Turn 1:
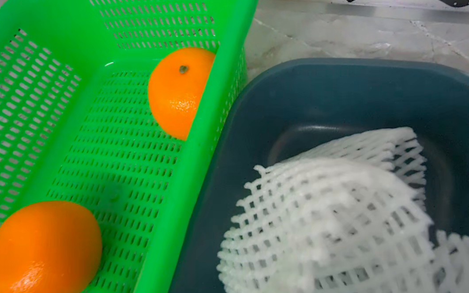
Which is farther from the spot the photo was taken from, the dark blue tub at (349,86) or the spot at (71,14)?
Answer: the spot at (71,14)
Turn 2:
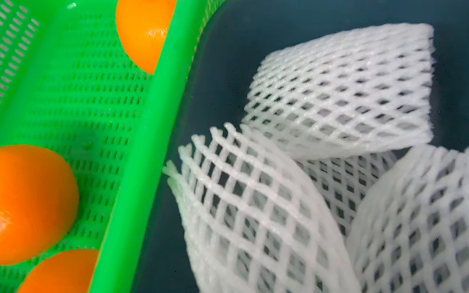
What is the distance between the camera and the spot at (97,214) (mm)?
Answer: 235 mm
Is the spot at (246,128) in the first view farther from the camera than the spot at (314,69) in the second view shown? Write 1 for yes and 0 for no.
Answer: 1
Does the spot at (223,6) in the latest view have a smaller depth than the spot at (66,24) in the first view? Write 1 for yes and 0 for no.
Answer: 1
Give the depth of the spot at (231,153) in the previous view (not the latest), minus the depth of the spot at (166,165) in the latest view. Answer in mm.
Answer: 55 mm
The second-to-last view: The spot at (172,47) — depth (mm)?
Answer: 331 mm
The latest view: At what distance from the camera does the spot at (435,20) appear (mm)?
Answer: 165 mm
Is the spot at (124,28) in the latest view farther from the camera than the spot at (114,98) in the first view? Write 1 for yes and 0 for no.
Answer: 0
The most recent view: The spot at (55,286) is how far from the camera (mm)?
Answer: 150 mm
